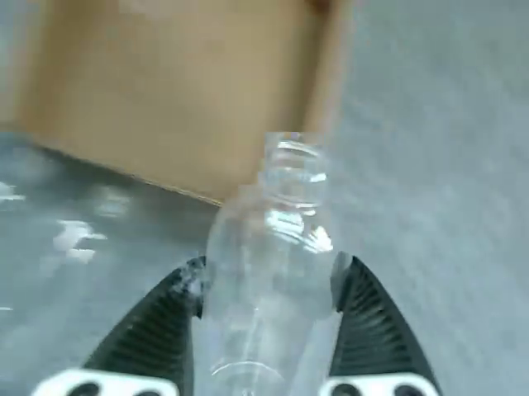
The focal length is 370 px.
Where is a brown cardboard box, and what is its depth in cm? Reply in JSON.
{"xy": [164, 92], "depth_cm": 22.9}
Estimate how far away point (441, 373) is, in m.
0.240
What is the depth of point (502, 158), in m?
0.258
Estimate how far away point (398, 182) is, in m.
0.246
